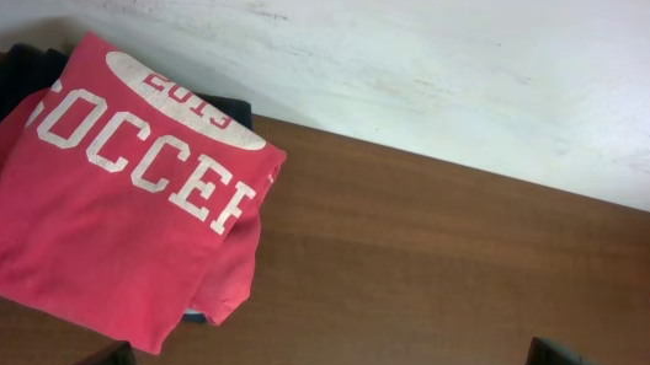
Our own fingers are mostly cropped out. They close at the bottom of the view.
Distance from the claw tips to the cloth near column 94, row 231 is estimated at two hundred seventy-four millimetres.
